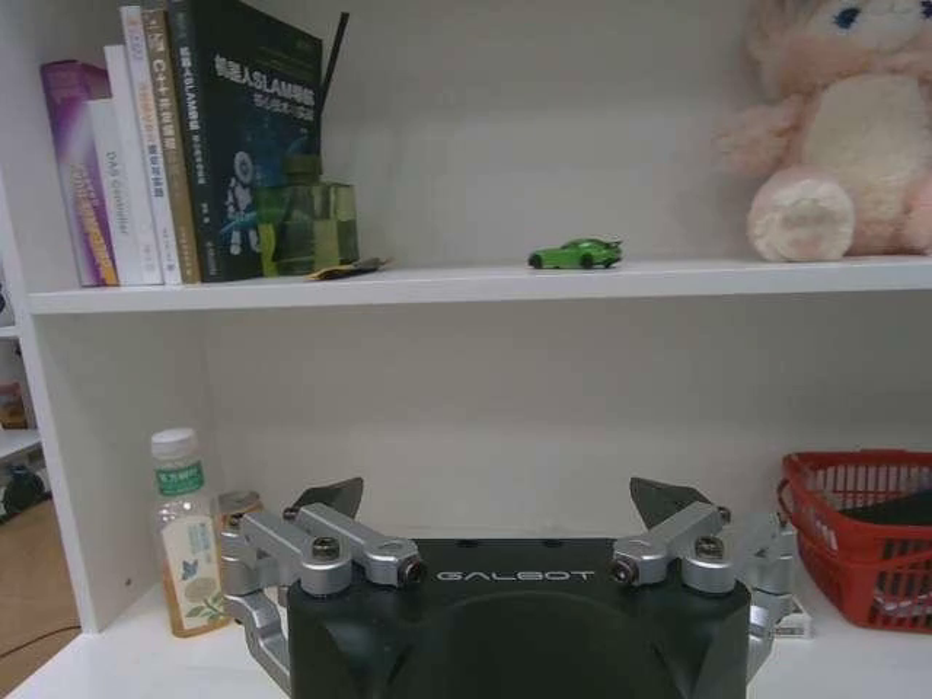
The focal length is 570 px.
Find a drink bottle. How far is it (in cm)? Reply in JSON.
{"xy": [184, 532], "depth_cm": 54.5}
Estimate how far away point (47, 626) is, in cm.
175.8
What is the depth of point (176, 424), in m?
0.70
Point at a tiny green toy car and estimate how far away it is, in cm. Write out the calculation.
Pixel: (575, 255)
Edge pixels: (530, 253), (621, 253)
Apparent size = 621 - 530 = 91 px
Real size: about 7.8 cm
Distance from the camera = focal length * real size / apparent size = 570 * 7.8 / 91 = 48.9 cm
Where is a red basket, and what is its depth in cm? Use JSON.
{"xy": [867, 532], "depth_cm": 49.8}
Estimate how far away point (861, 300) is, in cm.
62.0
